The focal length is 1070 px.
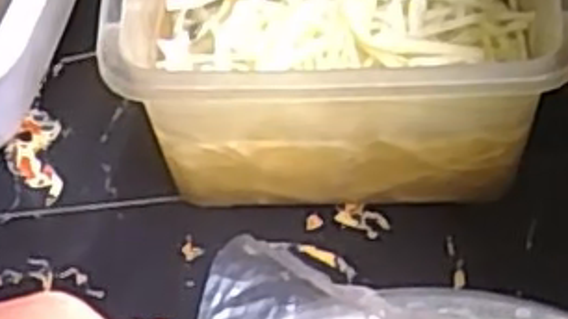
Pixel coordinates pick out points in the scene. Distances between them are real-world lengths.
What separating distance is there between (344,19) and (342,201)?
0.111 meters

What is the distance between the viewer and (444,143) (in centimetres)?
59.3

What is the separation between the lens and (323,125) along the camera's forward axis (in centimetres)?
58.2

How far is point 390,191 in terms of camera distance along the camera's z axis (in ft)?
2.125

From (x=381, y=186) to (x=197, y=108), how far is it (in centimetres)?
13.3

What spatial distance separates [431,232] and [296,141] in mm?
121

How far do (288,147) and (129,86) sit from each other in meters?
0.103

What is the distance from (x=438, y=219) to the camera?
66.8 cm

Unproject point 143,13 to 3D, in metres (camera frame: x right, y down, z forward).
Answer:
(-0.088, -0.092, 0.669)

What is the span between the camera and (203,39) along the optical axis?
656 millimetres

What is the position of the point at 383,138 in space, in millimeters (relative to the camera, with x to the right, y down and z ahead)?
(55, -12, 590)

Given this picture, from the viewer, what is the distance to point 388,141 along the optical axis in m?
0.594

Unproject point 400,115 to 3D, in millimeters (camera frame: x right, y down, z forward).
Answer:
(62, -23, 570)

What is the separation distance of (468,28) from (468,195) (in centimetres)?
10.2

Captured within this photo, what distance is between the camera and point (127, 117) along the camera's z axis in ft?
2.334

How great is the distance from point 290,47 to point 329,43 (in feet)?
0.079

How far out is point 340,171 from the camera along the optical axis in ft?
2.051

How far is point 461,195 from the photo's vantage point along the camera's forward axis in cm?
64.9
